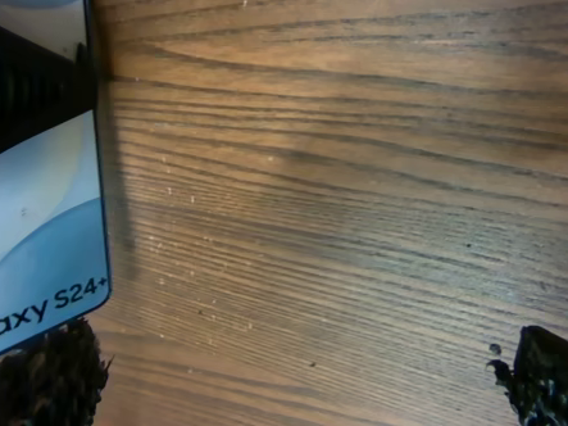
Are the gripper fingertips closer than 6cm to the phone? (yes/no)
Answer: no
